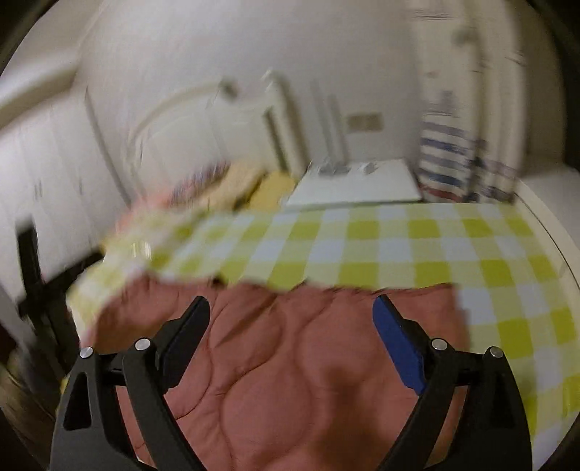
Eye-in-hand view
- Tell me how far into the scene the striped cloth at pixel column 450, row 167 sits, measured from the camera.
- The camera is 63.2cm from the striped cloth at pixel column 450, row 167.
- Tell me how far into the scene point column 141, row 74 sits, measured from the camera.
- The camera is 103.6cm from point column 141, row 74.
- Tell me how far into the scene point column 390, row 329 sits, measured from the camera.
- The camera is 9.0cm from point column 390, row 329.
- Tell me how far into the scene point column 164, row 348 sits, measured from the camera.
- The camera is 6.7cm from point column 164, row 348.
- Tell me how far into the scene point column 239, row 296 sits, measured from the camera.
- The camera is 32.7cm from point column 239, row 296.
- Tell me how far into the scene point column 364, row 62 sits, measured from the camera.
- The camera is 75.7cm from point column 364, row 62.
